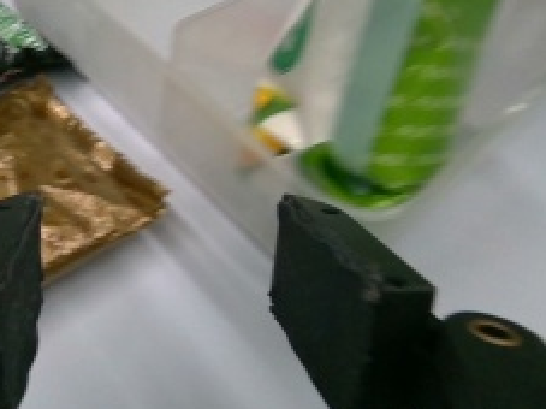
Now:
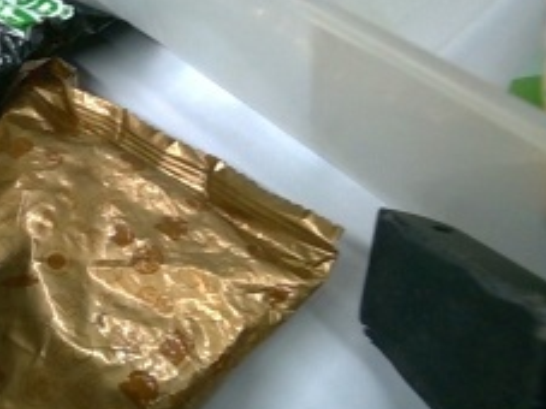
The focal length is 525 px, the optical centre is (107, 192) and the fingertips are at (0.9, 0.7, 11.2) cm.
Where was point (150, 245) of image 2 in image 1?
[75, 182]
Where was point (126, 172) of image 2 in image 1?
[71, 146]
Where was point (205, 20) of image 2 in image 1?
[115, 70]
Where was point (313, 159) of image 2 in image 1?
[158, 157]
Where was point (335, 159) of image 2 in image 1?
[168, 152]
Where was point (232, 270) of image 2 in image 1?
[115, 203]
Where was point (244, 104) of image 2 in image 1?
[128, 123]
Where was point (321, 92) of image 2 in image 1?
[164, 112]
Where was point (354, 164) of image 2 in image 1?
[177, 154]
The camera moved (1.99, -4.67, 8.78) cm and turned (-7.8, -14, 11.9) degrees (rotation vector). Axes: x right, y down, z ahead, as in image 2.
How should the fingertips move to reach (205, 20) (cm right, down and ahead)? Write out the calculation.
Match in image 1: (115, 70)
Lens distortion: small
With the camera's turn undone = (115, 70) rotated by (7.8, 14, -11.9) degrees = (213, -26)
Disparity in y = -26 - 20 = -46 px
Pixels from centre = -26 - 192 = -218 px
Depth = (focal length * move down - pixels from centre * move ahead) / disparity = (525 * (-4.67) - (-218) * 8.78) / (-46) = (-2451.75 - (-1914.04)) / (-46) = -537.71 / (-46) = 11.7 cm
Right of the camera = (x - centre x) * depth / focal length = (205 - 107) * 11.7 / 525 = 2.2 cm
Down from the camera = (y - centre y) * depth / focal length = (20 - 192) * 11.7 / 525 = -3.8 cm
From the fingertips = (right, down, depth) - fingertips = (2.2, -3.8, 11.7) - (0.9, 0.7, 11.2) = (1.3, -4.5, 0.5) cm
Between the fingers? no
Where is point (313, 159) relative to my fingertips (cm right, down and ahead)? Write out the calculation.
Match in image 1: (158, 157)
Lens distortion: small
With the camera's turn undone = (158, 157) rotated by (7.8, 14, -11.9) degrees = (278, 56)
Disparity in y = 56 - 159 = -103 px
Pixels from centre = 56 - 192 = -136 px
Depth = (focal length * move down - pixels from centre * move ahead) / disparity = (525 * (-4.67) - (-136) * 8.78) / (-103) = (-2451.75 - (-1194.08)) / (-103) = -1257.67 / (-103) = 12.2 cm
Right of the camera = (x - centre x) * depth / focal length = (313 - 107) * 12.2 / 525 = 4.8 cm
Down from the camera = (y - centre y) * depth / focal length = (159 - 192) * 12.2 / 525 = -0.8 cm
From the fingertips = (right, down, depth) - fingertips = (4.8, -0.8, 12.2) - (0.9, 0.7, 11.2) = (3.9, -1.5, 1.0) cm
Between the fingers? maybe
